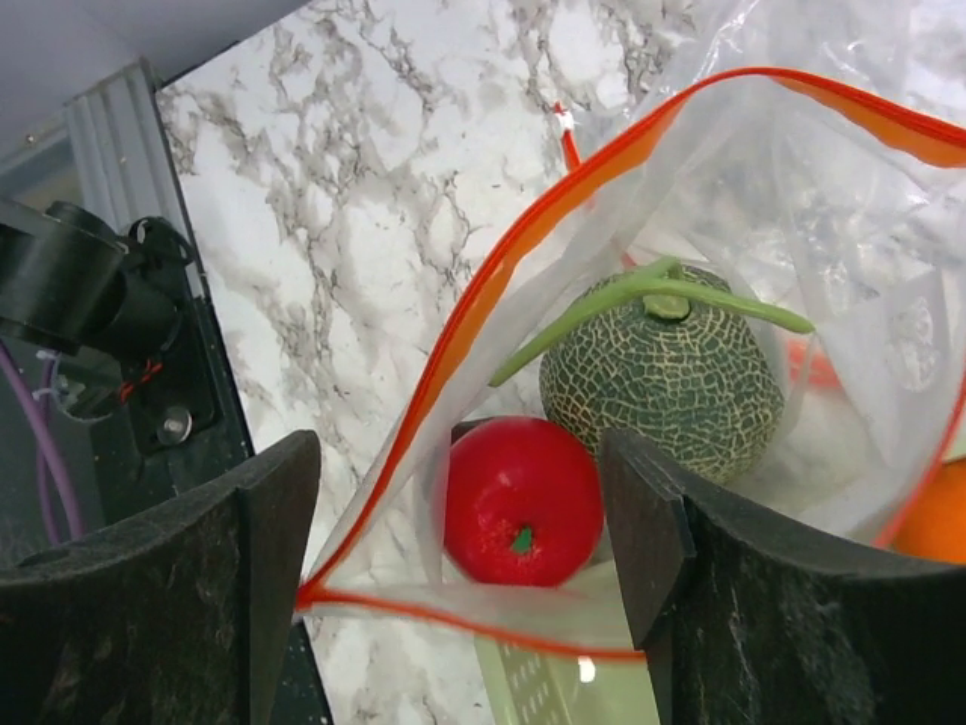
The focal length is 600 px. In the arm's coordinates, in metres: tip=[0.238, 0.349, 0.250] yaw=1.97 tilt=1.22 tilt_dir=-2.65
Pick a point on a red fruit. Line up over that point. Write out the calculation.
Red fruit: at (524, 506)
Spot straight below the gripper: (524, 486)
Error right in the picture ~ -0.001 m
Error up in the picture ~ -0.007 m
Picture right, in the arm's axes = (cos(yaw), sin(yaw)) = (cos(1.97), sin(1.97)) = (-0.389, 0.921)
Picture up, in the arm's axes = (-sin(yaw), cos(yaw)) = (-0.921, -0.389)
Move = error right * picture right + error up * picture up = -0.001 * (-0.389, 0.921) + (-0.007) * (-0.921, -0.389) = (0.007, 0.002) m
New position = tip + move = (0.238, 0.349) + (0.007, 0.002) = (0.245, 0.351) m
Length of the move = sqrt(0.007**2 + 0.002**2) = 0.007 m
Lined up before the move (within 0.02 m)? 0.007 < 0.02, so yes
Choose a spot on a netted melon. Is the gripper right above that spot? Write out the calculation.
Netted melon: at (689, 381)
Spot straight below the gripper: (524, 486)
Error right in the picture ~ 0.070 m
Error up in the picture ~ 0.043 m
Picture right, in the arm's axes = (cos(yaw), sin(yaw)) = (cos(1.97), sin(1.97)) = (-0.389, 0.921)
Picture up, in the arm's axes = (-sin(yaw), cos(yaw)) = (-0.921, -0.389)
Move = error right * picture right + error up * picture up = 0.070 * (-0.389, 0.921) + 0.043 * (-0.921, -0.389) = (-0.067, 0.048) m
New position = tip + move = (0.238, 0.349) + (-0.067, 0.048) = (0.171, 0.397) m
Length of the move = sqrt((-0.067)**2 + 0.048**2) = 0.082 m
Lined up (within 0.02 m)? 0.082 >= 0.02, so no
